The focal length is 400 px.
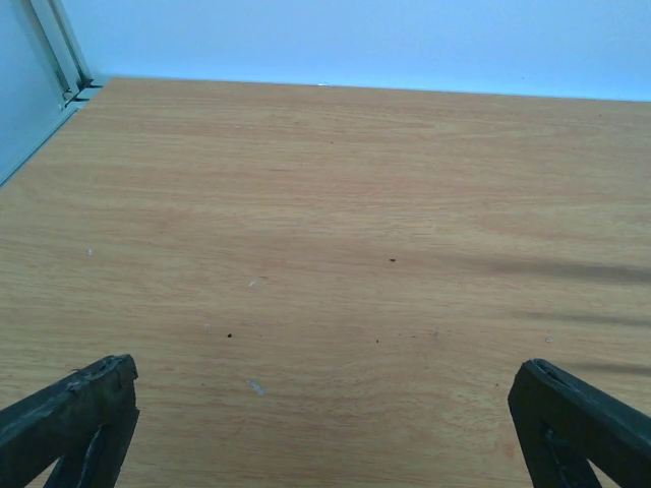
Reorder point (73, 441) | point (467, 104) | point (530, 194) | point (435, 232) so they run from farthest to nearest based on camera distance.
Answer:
point (467, 104) → point (530, 194) → point (435, 232) → point (73, 441)

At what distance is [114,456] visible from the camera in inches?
3.33

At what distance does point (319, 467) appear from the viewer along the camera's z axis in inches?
6.23

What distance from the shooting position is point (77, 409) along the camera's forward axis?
73mm

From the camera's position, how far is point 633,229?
0.846 ft

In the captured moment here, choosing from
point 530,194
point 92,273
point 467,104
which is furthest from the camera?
point 467,104

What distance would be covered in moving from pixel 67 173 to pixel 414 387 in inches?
11.03

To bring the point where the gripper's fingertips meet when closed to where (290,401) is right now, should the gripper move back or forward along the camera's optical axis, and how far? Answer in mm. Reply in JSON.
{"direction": "forward", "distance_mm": 81}

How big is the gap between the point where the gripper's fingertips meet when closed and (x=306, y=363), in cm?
9.8

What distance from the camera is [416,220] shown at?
0.261m

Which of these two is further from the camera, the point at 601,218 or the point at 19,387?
the point at 601,218

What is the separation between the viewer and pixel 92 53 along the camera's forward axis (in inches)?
16.46

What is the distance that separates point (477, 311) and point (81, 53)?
1.513 ft

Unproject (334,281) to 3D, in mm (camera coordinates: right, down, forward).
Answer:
(7, 23, 225)

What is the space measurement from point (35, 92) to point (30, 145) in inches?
2.20

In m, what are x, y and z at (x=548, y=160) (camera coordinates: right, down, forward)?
(0.179, -0.064, 0.312)

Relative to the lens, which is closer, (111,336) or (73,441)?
(73,441)

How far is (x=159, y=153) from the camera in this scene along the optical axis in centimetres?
31.0

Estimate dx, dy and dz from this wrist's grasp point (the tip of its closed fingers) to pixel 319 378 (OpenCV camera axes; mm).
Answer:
(-2, 30, 89)

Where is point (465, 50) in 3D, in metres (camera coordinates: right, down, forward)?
(0.142, -0.189, 0.392)

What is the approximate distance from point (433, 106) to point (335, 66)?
0.115m

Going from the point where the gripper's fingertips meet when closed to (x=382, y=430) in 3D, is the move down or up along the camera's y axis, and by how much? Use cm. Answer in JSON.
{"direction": "down", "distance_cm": 4.7}

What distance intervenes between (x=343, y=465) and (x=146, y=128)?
0.301m

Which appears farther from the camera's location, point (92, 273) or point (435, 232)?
point (435, 232)

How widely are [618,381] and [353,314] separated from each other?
128mm

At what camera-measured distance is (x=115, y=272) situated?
0.226 meters

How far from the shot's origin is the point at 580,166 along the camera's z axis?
30.7 centimetres
